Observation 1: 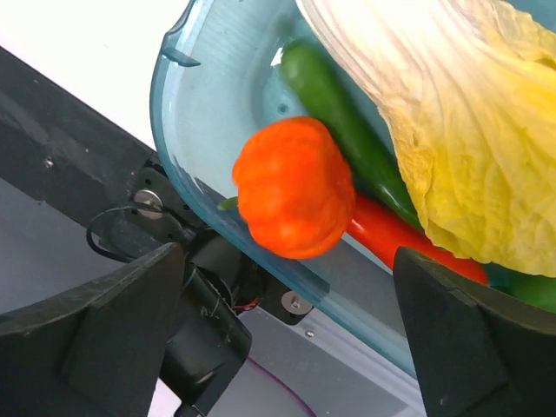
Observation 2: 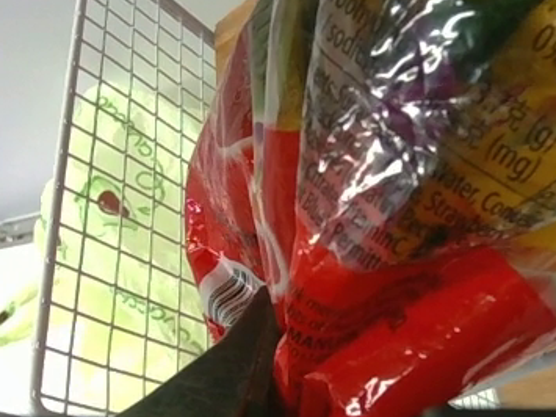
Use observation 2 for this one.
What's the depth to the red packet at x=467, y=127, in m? It's 0.078 meters away.
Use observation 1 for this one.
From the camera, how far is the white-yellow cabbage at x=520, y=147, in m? The camera is 0.158 meters from the white-yellow cabbage at x=520, y=147.
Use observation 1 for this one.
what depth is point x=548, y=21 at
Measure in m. Around 0.208 meters.
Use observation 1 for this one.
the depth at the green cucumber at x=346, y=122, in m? 0.243 meters or so.
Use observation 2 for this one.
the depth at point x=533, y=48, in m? 0.077 meters from the camera.
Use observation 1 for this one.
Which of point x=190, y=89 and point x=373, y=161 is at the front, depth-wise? Should be point x=373, y=161.
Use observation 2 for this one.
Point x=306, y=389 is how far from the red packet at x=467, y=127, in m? The distance is about 0.037 meters.
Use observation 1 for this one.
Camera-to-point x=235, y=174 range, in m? It's about 0.222 meters away.
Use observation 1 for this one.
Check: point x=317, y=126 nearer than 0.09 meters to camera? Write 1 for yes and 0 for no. 0
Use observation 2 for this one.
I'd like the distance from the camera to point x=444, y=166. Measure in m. The depth is 0.079 meters.
